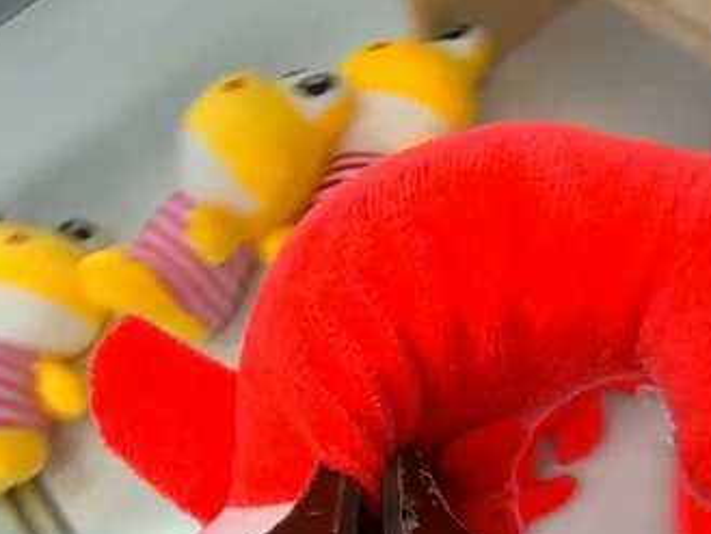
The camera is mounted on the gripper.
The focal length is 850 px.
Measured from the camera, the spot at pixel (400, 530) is 10.0 centimetres away.
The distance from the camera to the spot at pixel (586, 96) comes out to 59.4 centimetres.
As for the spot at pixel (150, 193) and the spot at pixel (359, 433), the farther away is the spot at pixel (150, 193).
